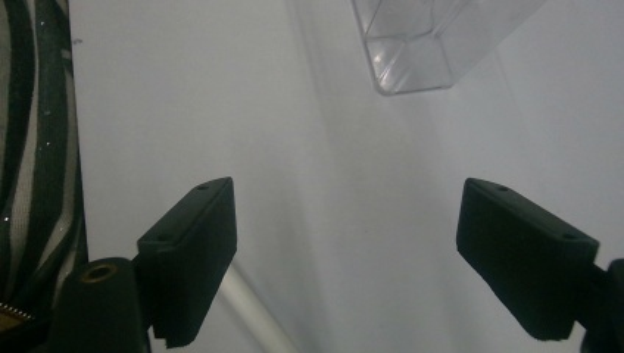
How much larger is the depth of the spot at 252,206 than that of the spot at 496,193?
Around 103 millimetres
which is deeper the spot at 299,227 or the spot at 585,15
The spot at 585,15
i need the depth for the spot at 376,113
Around 212 millimetres
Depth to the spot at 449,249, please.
Around 198 millimetres
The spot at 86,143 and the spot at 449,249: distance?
Around 224 millimetres
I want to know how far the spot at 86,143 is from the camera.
Around 180 millimetres
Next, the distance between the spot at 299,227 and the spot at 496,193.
Around 121 millimetres
